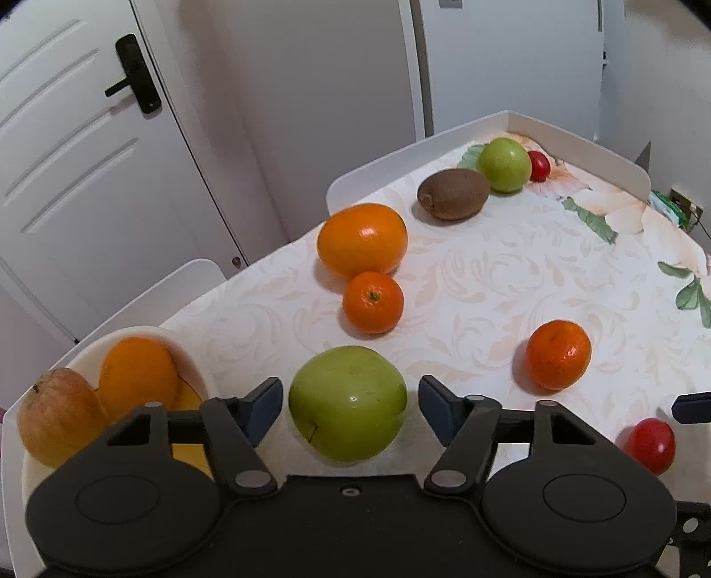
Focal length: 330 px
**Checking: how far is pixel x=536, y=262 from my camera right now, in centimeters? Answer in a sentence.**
The camera sees pixel x=536, y=262 at a depth of 21.8 cm.

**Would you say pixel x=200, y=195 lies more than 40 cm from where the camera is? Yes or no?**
yes

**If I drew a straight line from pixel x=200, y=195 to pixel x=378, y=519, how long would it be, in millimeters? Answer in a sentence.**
The distance from pixel x=200, y=195 to pixel x=378, y=519 is 1149 mm.

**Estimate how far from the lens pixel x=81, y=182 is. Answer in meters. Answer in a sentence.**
The camera sees pixel x=81, y=182 at a depth of 0.698 m.

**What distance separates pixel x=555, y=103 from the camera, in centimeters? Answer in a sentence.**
In this image, the depth of pixel x=555, y=103 is roughly 52.6 cm.

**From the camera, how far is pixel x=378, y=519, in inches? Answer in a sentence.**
Relative to the camera, pixel x=378, y=519 sits at a depth of 2.0 in.

